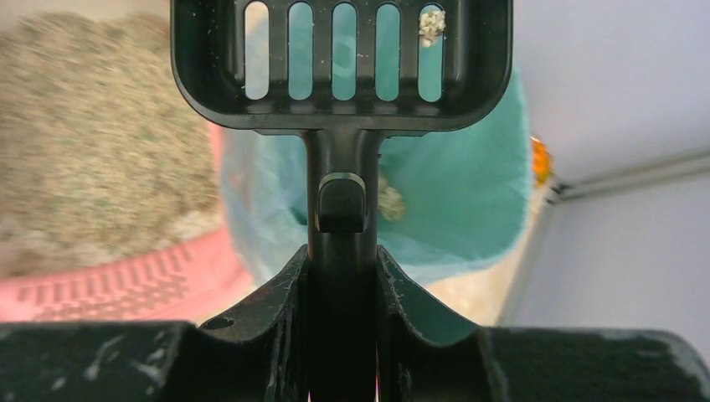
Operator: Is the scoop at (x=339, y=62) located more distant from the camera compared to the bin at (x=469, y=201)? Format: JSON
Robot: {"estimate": false}
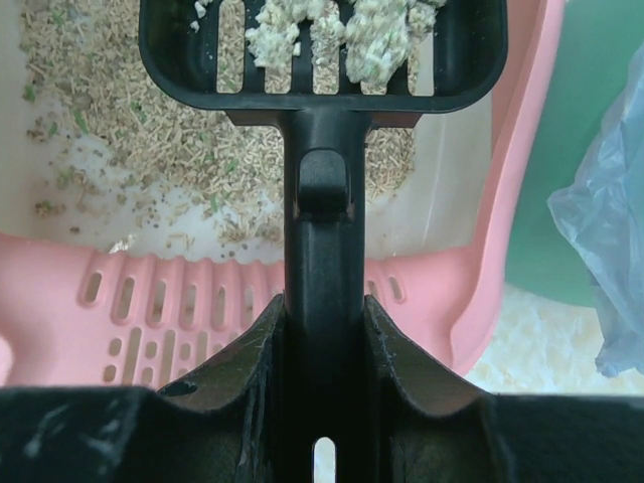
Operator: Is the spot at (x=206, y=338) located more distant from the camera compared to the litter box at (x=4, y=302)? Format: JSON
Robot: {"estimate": true}
